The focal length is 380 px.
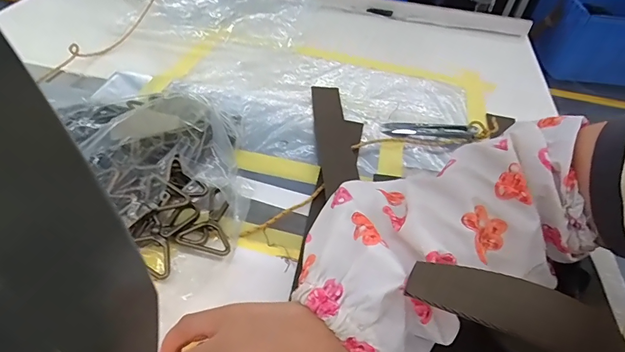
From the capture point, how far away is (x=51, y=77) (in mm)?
461

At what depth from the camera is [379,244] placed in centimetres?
21.8

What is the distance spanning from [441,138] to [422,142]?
22 millimetres

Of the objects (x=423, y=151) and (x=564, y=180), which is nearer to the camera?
(x=564, y=180)

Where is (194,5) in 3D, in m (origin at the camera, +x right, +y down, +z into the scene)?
(-0.189, -0.272, 0.615)

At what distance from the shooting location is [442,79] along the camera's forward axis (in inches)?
20.80

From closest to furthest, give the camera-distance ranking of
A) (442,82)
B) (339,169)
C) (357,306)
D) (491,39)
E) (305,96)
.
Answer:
(357,306), (339,169), (305,96), (442,82), (491,39)

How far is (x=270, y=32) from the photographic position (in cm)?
52.4

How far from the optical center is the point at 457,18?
651mm

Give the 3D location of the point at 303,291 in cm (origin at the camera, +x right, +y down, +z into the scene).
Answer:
(-0.6, 6.9, 23.0)

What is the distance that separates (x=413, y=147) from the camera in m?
0.414

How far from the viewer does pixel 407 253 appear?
236 mm

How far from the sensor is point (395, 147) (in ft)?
1.346

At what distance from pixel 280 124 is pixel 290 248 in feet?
0.530

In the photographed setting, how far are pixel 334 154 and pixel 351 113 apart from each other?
88mm

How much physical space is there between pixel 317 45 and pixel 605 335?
1.770 feet

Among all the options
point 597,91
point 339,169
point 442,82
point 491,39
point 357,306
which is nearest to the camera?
point 357,306

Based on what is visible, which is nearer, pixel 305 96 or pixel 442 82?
pixel 305 96

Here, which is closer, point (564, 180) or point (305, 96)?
point (564, 180)

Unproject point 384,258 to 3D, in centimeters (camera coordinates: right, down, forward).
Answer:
(4.0, 4.5, 21.1)

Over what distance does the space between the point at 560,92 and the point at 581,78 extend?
183mm

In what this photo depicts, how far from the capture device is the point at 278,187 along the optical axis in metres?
0.360

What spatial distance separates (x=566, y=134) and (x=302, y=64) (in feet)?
1.133
